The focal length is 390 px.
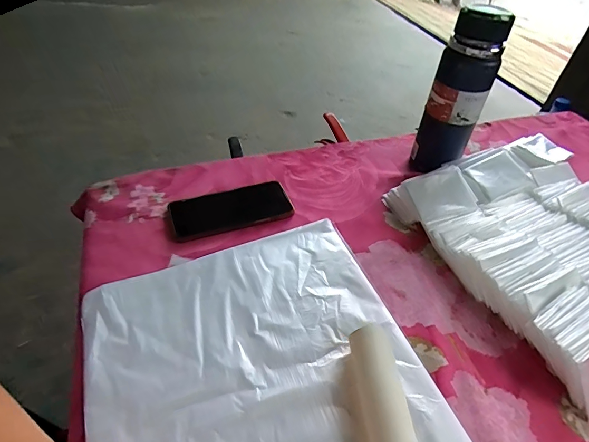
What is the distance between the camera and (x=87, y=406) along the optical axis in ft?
1.17

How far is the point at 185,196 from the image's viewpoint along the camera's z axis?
551 millimetres

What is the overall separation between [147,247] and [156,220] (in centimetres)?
4.6

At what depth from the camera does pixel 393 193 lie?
0.56m

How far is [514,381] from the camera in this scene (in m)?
0.39

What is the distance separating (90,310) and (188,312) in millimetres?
105

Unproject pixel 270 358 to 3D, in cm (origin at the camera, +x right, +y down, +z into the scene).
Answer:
(-2.3, 13.6, 39.2)

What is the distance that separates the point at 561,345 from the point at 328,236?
26.9 centimetres

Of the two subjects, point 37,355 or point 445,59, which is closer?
point 445,59

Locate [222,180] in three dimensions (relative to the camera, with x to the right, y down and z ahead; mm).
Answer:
(-107, -60, 591)

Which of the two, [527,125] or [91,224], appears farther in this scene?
[527,125]

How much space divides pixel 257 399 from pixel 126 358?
0.445 feet

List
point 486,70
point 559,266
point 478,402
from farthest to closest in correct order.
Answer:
point 486,70 → point 559,266 → point 478,402

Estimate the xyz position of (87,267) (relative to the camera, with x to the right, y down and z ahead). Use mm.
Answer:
(-243, 55, 465)

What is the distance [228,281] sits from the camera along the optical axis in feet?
1.47

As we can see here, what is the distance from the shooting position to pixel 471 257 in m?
0.45

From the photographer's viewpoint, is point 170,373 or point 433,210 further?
point 433,210

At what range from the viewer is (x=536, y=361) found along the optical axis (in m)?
0.41

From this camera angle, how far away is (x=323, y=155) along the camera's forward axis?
0.65 metres

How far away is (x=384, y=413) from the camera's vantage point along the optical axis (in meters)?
0.33

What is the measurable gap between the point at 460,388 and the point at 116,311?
0.36m

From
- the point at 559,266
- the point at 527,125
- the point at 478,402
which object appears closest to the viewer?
the point at 478,402

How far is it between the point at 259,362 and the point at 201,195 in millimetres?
261
